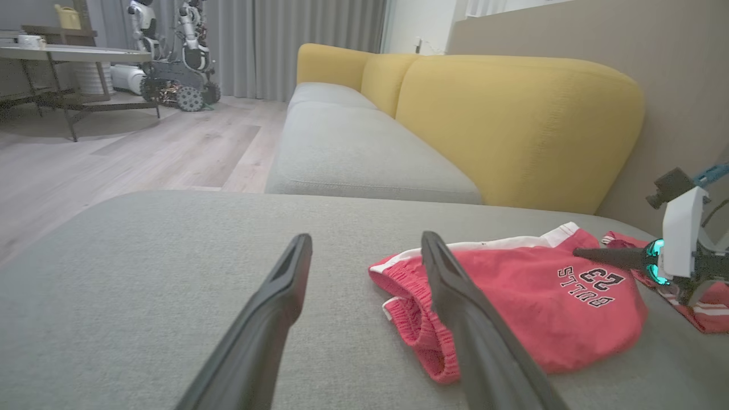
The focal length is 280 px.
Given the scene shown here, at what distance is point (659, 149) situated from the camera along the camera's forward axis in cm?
64.9

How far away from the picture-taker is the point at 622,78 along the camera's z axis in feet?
2.039

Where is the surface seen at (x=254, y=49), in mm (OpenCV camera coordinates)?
(-1252, -1917, 3138)

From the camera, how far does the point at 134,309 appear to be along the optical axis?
236 millimetres

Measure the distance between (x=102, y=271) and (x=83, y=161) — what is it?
152.9cm

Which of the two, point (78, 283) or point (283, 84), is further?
point (283, 84)

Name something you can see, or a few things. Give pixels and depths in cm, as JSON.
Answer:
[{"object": "yellow backrest", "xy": [512, 114], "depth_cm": 71.7}]

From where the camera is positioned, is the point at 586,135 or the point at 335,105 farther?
the point at 335,105

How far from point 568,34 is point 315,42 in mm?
2976

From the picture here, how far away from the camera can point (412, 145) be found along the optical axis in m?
0.961

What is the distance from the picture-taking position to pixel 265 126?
2.336 m

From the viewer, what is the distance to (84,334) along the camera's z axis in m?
0.211

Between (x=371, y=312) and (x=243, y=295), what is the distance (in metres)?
0.122

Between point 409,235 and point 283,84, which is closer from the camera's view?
point 409,235

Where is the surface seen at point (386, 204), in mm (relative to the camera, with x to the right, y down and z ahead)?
(40, -23, 488)

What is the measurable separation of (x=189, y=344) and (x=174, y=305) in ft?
0.156

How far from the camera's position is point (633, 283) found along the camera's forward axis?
29.0 centimetres

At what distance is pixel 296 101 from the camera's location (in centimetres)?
164.6
